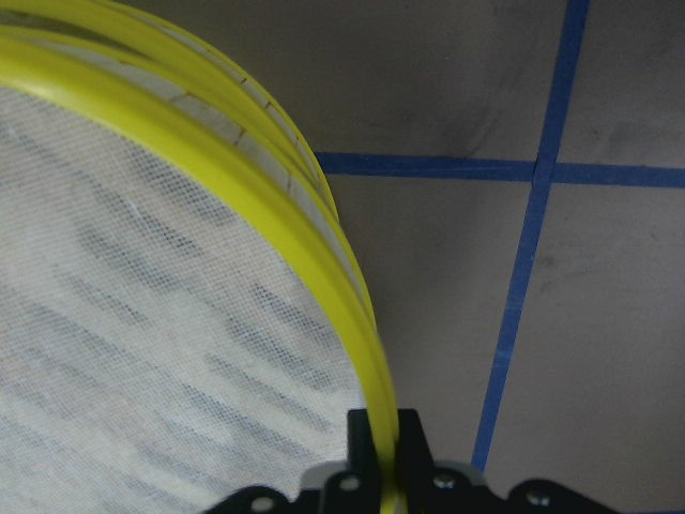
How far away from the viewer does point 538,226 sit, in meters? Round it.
About 0.25 meters.
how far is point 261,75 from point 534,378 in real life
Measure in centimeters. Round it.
About 22 centimeters.
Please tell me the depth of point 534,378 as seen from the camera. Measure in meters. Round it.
About 0.29 meters.
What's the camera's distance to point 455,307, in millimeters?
About 262 millimeters.
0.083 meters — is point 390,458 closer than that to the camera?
No.
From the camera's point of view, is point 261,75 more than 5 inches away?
Yes.
